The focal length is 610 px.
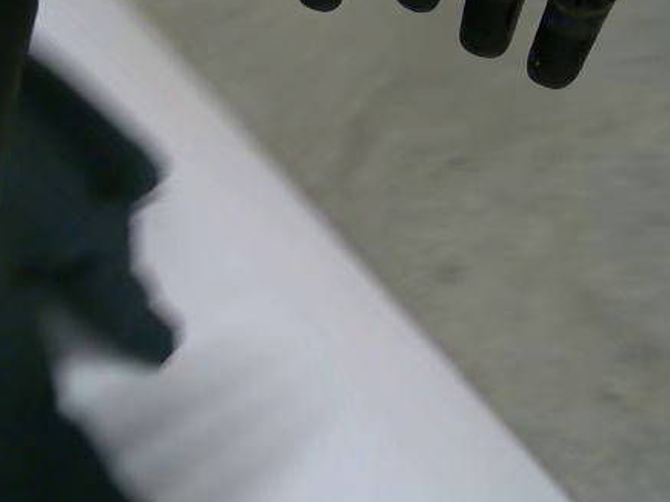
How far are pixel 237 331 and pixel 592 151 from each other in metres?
0.389

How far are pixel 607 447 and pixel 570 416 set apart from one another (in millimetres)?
44

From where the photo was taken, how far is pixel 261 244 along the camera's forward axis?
1.926 feet

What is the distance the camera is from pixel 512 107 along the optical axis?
2.062 ft

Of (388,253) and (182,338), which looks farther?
(388,253)

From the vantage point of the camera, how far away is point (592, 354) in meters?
0.631

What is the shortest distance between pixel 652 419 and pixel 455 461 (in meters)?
0.215

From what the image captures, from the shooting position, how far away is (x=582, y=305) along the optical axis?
0.628 m

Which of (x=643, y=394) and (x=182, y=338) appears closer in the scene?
(x=182, y=338)

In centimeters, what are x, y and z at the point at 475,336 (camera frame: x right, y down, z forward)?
(15.2, 9.3, 68.0)

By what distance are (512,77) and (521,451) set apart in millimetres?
390

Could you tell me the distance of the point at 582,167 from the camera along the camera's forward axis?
60.9 centimetres

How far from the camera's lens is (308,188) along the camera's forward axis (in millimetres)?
739

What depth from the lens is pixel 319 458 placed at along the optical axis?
16.76 inches

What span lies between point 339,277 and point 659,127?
1.119 feet

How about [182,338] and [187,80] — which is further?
[187,80]

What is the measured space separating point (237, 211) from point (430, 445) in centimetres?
28.1

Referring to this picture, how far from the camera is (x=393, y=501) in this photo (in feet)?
1.482

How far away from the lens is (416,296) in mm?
701

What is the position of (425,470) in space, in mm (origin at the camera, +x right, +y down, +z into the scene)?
(73, 178, 508)

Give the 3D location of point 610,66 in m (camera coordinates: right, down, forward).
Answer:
(0.263, -0.177, 0.585)
